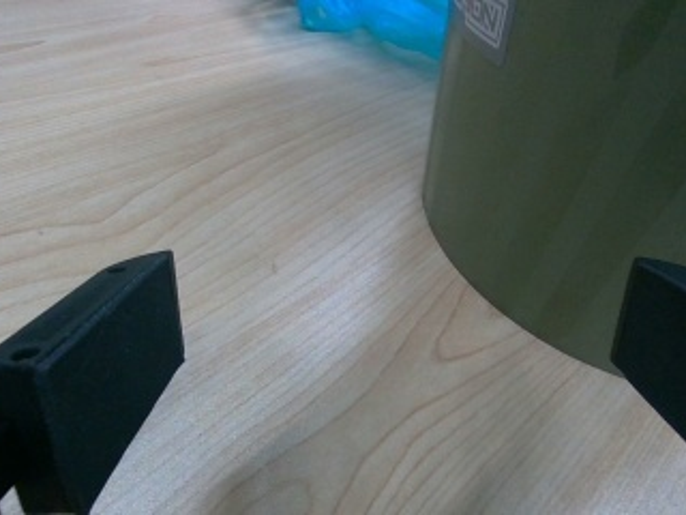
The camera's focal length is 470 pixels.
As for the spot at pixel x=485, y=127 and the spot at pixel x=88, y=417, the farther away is the spot at pixel x=485, y=127.
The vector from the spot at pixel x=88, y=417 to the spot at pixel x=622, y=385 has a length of 0.144 m.
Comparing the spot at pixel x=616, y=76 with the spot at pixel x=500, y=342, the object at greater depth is the spot at pixel x=500, y=342.
